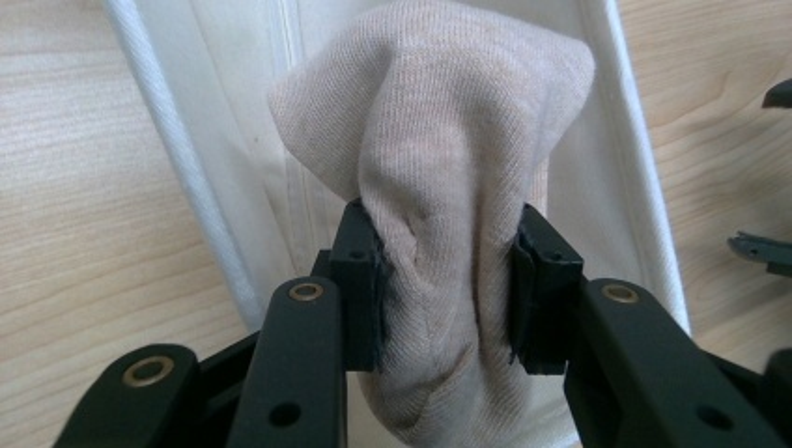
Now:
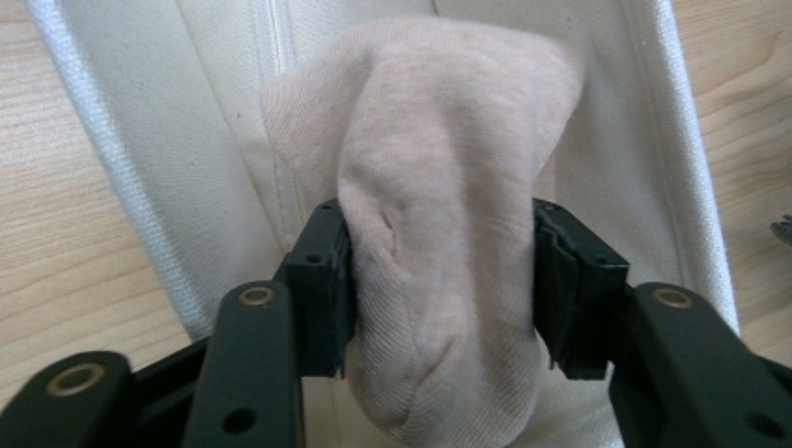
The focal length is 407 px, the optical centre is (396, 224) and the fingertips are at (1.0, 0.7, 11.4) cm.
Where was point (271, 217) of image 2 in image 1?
[285, 232]
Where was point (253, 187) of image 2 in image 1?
[269, 205]
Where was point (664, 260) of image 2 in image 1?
[629, 272]
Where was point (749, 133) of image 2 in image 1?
[706, 159]
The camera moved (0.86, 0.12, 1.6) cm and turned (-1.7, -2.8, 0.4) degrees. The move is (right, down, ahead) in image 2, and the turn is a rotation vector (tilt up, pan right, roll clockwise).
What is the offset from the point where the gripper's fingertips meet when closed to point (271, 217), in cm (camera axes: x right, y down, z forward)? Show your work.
Same point in image 1: (285, 232)
Lens distortion: small
Corrected for the turn = (285, 232) rotated by (1.7, 2.8, -0.4) degrees = (306, 221)
Parallax in x = 306 - 271 = 35 px
Pixels from centre = 306 - 396 = -90 px
Depth = (focal length * move right - pixels from centre * move ahead) / parallax = (407 * 0.86 - (-90) * 1.6) / 35 = (350.02 - (-144)) / 35 = 494.02 / 35 = 14.1 cm
Right of the camera = (x - centre x) * depth / focal length = (271 - 396) * 14.1 / 407 = -4.3 cm
Down from the camera = (y - centre y) * depth / focal length = (217 - 224) * 14.1 / 407 = -0.2 cm
Offset = (right, down, depth) - fingertips = (-4.3, -0.2, 14.1) - (1.0, 0.7, 11.4) = (-5.3, -0.9, 2.7) cm
Would the fingertips close on that exact spot? no
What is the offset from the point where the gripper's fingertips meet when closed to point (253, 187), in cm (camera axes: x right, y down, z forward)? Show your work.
Same point in image 1: (269, 205)
Lens distortion: small
Corrected for the turn = (269, 205) rotated by (1.7, 2.8, -0.4) degrees = (290, 194)
Parallax in x = 290 - 253 = 37 px
Pixels from centre = 290 - 396 = -106 px
Depth = (focal length * move right - pixels from centre * move ahead) / parallax = (407 * 0.86 - (-106) * 1.6) / 37 = (350.02 - (-169.6)) / 37 = 519.62 / 37 = 14.0 cm
Right of the camera = (x - centre x) * depth / focal length = (253 - 396) * 14.0 / 407 = -4.9 cm
Down from the camera = (y - centre y) * depth / focal length = (187 - 224) * 14.0 / 407 = -1.3 cm
Offset = (right, down, depth) - fingertips = (-4.9, -1.3, 14.0) - (1.0, 0.7, 11.4) = (-5.9, -2.0, 2.6) cm
Would the fingertips close on that exact spot? no
